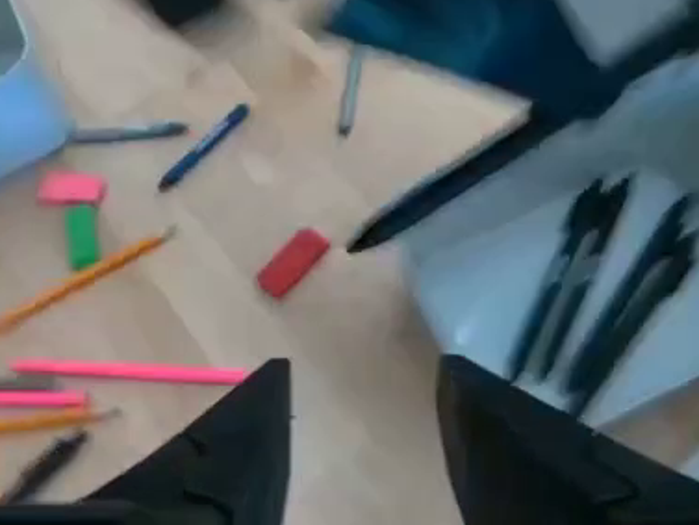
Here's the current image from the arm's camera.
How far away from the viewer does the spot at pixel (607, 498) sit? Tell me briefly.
Approximately 6.0 centimeters.

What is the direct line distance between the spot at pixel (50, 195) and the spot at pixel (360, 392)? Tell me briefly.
Around 25.7 centimeters, point to point.

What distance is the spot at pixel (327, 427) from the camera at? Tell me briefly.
Estimated at 33.5 centimeters.

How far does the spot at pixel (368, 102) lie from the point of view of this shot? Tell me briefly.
The camera is 43.2 centimeters from the spot at pixel (368, 102).

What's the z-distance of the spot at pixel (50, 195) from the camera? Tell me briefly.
About 40.9 centimeters from the camera.

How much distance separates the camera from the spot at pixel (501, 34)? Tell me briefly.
Roughly 14.3 centimeters.

